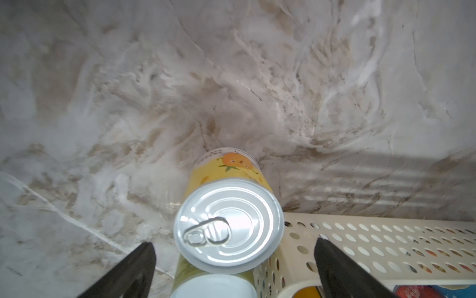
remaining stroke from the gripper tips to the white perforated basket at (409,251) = 1.4 in.
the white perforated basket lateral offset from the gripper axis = Right by 6.3 in.
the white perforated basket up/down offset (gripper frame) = Down by 2.1 in.
